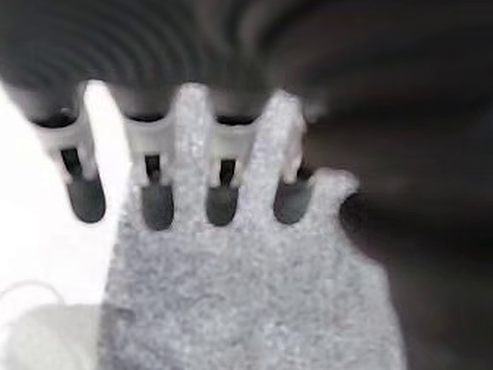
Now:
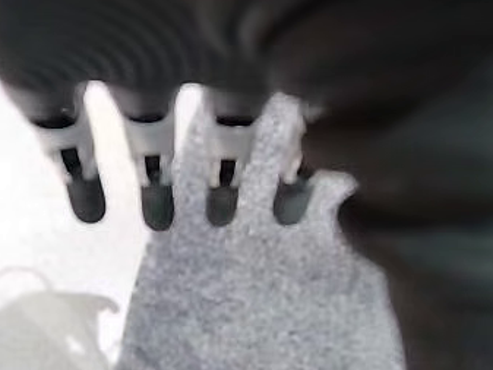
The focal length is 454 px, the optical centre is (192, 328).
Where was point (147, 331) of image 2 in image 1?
[122, 337]
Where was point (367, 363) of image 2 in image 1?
[362, 348]
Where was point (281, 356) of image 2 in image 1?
[269, 349]
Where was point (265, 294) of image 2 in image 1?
[245, 286]
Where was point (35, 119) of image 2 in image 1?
on the gripper
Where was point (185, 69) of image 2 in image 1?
on the gripper
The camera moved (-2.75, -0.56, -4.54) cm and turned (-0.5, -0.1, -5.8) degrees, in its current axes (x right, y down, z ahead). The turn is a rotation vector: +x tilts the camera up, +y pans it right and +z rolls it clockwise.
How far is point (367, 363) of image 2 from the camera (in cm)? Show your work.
Match in image 1: (362, 348)
Lens distortion: small
Without the rotation = (362, 348) rotated by (0.5, 0.1, 5.8) degrees = (360, 361)
Parallax in x = 360 - 367 = -7 px, too small to triangulate
Estimated depth ≈ 69.2 cm
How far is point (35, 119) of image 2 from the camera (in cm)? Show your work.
Match in image 1: it moves with the camera, so can't triangulate
Estimated depth ≈ 11.2 cm
